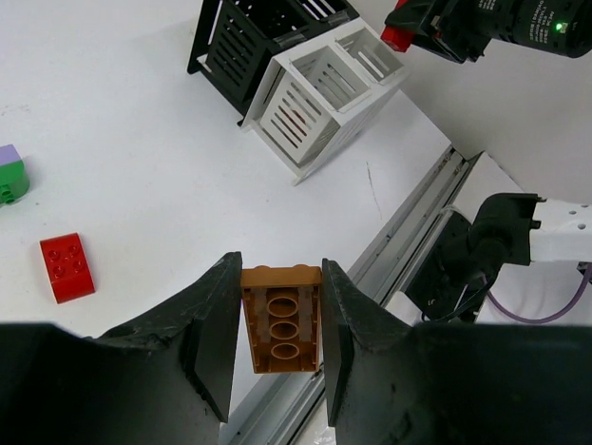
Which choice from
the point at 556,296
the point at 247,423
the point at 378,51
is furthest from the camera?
the point at 556,296

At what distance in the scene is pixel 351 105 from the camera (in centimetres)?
41.7

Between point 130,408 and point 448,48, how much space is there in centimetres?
42.8

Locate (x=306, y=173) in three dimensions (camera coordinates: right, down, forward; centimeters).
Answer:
(1.4, -6.6, 50.5)

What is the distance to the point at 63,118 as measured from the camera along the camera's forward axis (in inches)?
16.08

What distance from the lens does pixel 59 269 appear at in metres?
0.329

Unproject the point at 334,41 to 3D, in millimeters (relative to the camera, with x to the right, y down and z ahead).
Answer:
(47, -222, 457)

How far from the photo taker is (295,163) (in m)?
0.499

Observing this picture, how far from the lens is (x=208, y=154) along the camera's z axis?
0.467 meters

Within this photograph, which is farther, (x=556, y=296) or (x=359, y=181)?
(x=556, y=296)

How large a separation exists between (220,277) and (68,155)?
1.196 feet

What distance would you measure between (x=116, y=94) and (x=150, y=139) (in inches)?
2.80

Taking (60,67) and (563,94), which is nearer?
(60,67)

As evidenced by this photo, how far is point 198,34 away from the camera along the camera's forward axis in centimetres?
45.7

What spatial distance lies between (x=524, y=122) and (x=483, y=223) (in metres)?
0.323

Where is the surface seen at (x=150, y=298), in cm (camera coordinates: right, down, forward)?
(-14.4, 7.5, 36.8)

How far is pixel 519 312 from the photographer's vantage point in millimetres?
586

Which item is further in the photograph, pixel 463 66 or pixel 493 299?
pixel 463 66

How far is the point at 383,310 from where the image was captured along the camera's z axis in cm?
9.1

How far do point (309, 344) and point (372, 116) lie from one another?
0.440 meters

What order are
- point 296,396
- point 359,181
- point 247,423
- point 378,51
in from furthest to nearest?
1. point 359,181
2. point 378,51
3. point 296,396
4. point 247,423

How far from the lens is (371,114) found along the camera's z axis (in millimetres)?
519

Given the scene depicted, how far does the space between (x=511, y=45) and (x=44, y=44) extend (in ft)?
2.207
